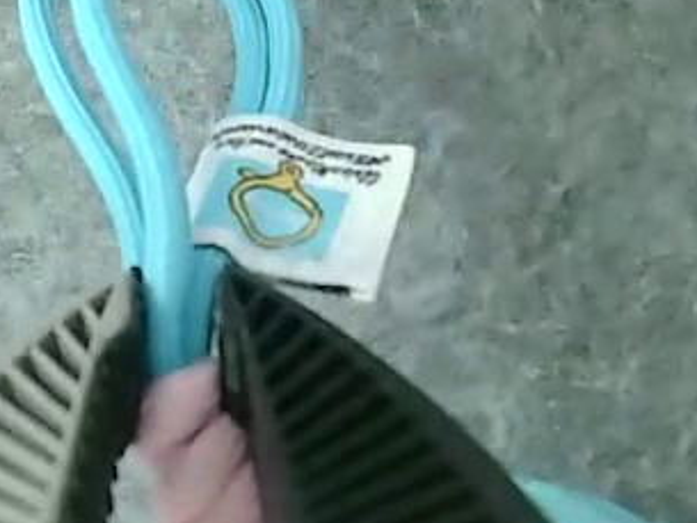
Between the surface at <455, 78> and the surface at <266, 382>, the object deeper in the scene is the surface at <455, 78>.
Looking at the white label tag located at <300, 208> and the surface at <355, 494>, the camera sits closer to the surface at <355, 494>.
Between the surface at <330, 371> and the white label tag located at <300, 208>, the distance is 3 centimetres.
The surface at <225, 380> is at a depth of 12 centimetres.
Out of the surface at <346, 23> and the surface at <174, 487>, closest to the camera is the surface at <174, 487>.
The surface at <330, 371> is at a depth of 11 centimetres.
